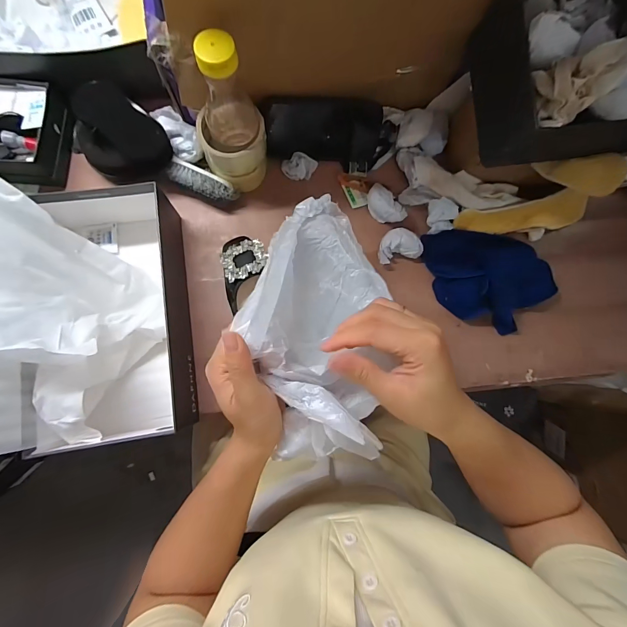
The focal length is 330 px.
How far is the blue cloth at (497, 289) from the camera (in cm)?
47.8
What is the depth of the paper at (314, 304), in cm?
33.9
